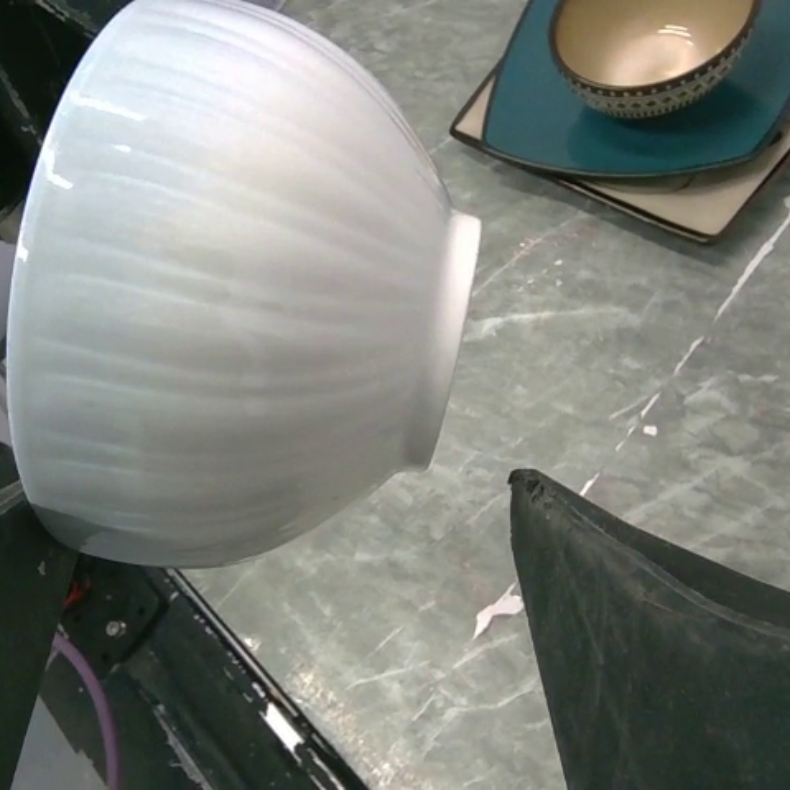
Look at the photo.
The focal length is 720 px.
<question>Left or right: which way does the teal plate seen at column 762, row 116 travel to reach the bowl seen at column 236, row 280 in this shot?
A: left B: right</question>
<answer>A</answer>
<question>Horizontally, relative to the bowl seen at column 236, row 280, is the cream plate seen at column 729, row 204 left or right in the picture?
A: left B: right</question>
<answer>B</answer>
<question>Considering only the image's vertical axis, to reach the bowl seen at column 236, row 280, which way does the teal plate seen at column 762, row 116 need to move?
A: down B: up</question>
<answer>A</answer>
